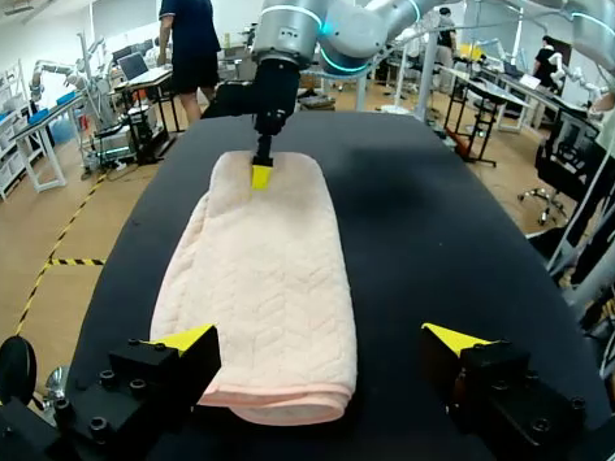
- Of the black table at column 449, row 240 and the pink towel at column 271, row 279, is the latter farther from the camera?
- no
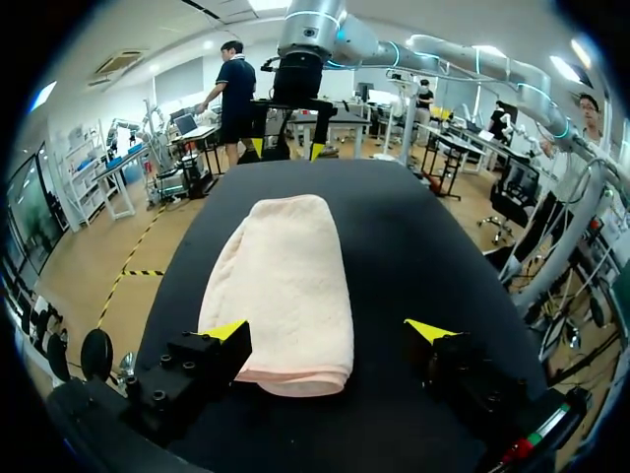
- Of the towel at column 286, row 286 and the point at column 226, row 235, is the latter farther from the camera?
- yes
